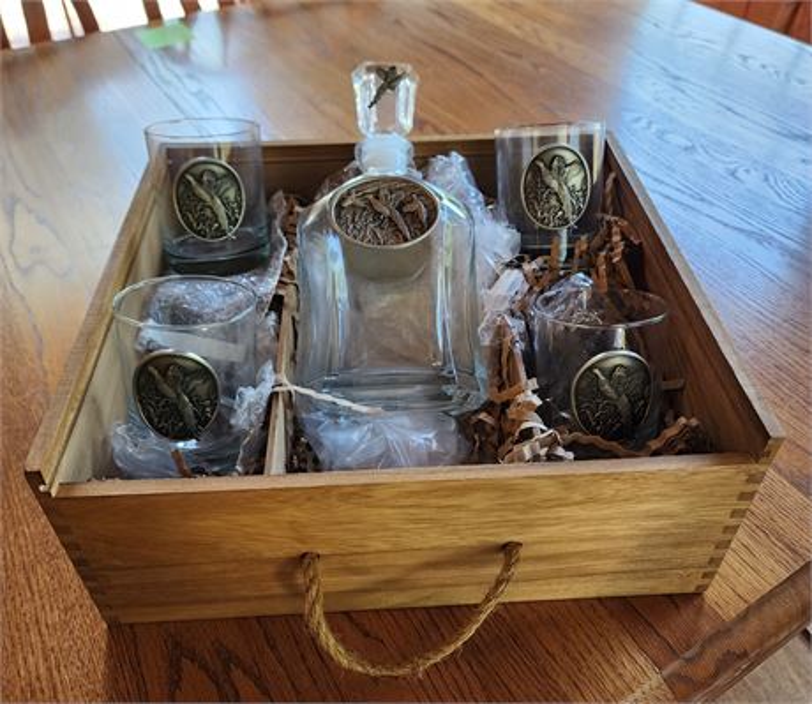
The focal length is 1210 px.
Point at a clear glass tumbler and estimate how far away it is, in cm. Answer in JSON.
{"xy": [187, 362], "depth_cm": 58.6}
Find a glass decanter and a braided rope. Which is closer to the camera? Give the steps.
Glass decanter: at (387, 272), depth: about 65.4 cm
Braided rope: at (417, 660), depth: about 53.3 cm
Depths: 53.3 < 65.4
Answer: braided rope
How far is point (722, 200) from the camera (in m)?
0.854
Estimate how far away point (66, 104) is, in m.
1.010
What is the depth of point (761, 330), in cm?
72.7
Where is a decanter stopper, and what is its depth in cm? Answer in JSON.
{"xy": [385, 115], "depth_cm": 80.8}
